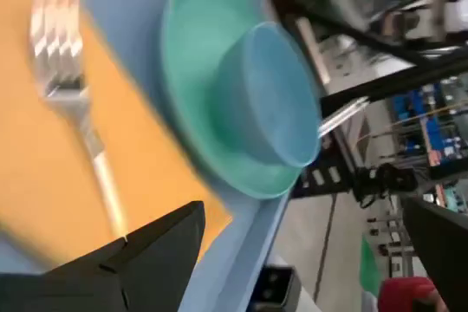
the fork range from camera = 7.0 in
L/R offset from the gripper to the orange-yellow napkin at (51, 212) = left: 5.5 in
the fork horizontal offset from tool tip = left: 5.9 in
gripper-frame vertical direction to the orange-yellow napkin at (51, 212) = down
